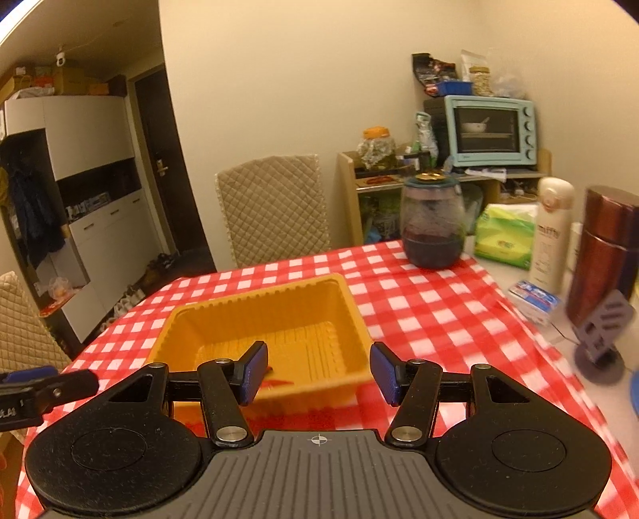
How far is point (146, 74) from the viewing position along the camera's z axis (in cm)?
223.0

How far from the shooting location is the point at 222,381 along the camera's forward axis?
0.08 metres

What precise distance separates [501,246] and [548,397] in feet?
1.11

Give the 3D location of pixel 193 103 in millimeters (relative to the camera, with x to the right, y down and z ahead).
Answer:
(-609, -835, 1180)

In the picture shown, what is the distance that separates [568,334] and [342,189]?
1169 millimetres

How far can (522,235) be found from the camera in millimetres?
462

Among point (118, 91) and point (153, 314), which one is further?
point (118, 91)

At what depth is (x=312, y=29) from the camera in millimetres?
1048

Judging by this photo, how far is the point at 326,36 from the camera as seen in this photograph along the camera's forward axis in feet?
3.50

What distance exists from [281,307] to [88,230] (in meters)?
2.35

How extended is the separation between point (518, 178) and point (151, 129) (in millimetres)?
3336

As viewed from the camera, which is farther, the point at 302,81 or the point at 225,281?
the point at 302,81

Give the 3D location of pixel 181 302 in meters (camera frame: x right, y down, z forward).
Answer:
(-0.297, 0.058, 0.592)

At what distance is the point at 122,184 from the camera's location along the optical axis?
8.158 feet

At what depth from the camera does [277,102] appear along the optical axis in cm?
120.4

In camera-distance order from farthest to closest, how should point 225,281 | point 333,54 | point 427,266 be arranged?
1. point 333,54
2. point 225,281
3. point 427,266

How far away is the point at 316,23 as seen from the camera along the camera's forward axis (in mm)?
1032

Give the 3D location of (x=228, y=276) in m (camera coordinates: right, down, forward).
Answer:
(-0.209, 0.002, 0.663)

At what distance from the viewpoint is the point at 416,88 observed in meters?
1.17

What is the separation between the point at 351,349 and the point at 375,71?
1333 mm

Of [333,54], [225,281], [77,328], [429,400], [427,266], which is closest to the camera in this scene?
[429,400]

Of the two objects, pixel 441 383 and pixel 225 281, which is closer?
pixel 441 383

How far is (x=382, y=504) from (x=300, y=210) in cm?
121.0
